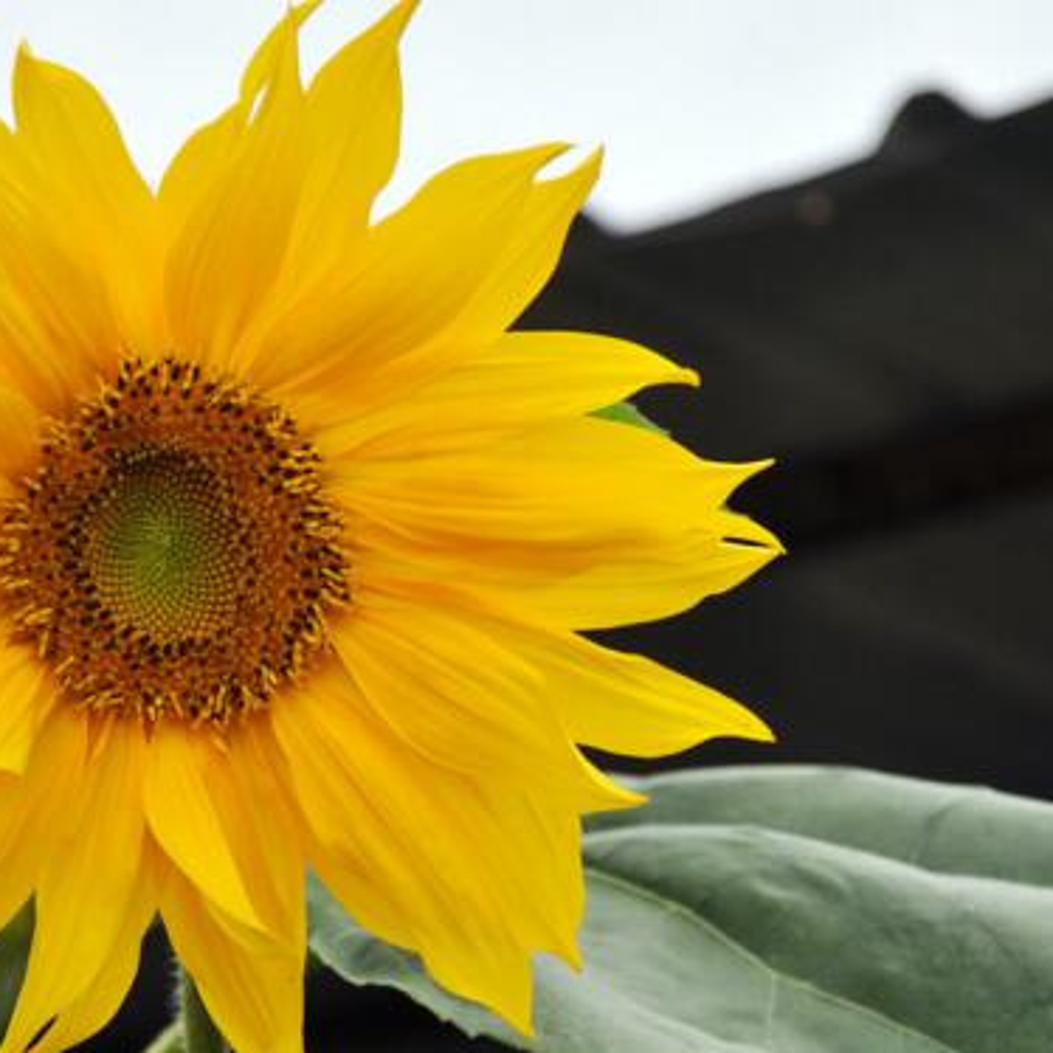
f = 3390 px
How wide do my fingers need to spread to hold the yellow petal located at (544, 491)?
17 mm

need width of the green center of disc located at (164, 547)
24 mm

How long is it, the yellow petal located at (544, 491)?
61 mm

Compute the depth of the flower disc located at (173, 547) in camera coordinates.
547 mm

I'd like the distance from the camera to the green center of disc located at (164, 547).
544 mm

